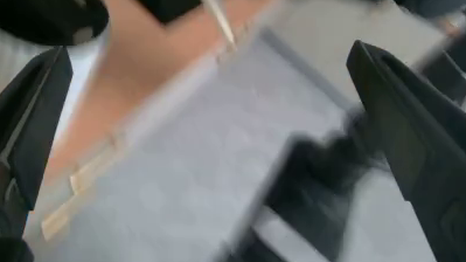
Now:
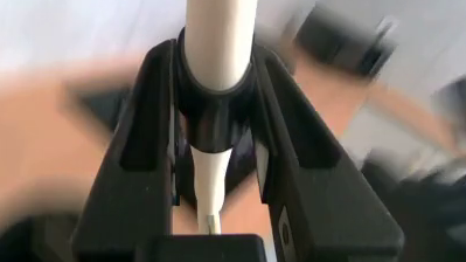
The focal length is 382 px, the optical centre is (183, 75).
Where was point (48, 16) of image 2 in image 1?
out of view
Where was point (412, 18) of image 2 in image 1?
out of view
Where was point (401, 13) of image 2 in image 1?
out of view
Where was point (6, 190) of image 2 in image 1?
out of view
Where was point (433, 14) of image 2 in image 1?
out of view
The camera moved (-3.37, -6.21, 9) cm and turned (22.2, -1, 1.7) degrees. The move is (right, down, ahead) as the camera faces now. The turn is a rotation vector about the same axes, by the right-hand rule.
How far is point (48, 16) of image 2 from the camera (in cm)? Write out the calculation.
Match in image 1: out of view, so can't triangulate
Depth ≈ 83.5 cm
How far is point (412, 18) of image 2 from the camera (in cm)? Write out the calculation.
Match in image 1: out of view, so can't triangulate
Depth ≈ 169.4 cm
